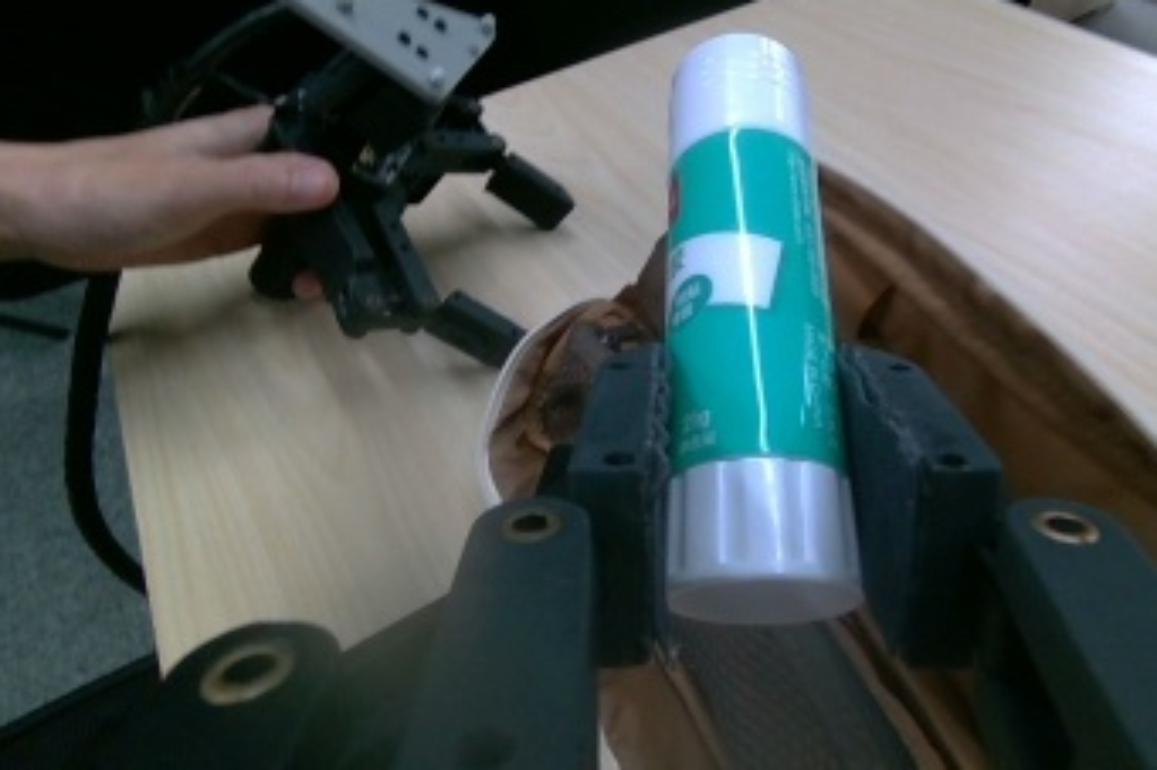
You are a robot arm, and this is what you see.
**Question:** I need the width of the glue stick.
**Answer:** 0.9 inches

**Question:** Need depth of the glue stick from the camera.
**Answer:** 3.2 inches

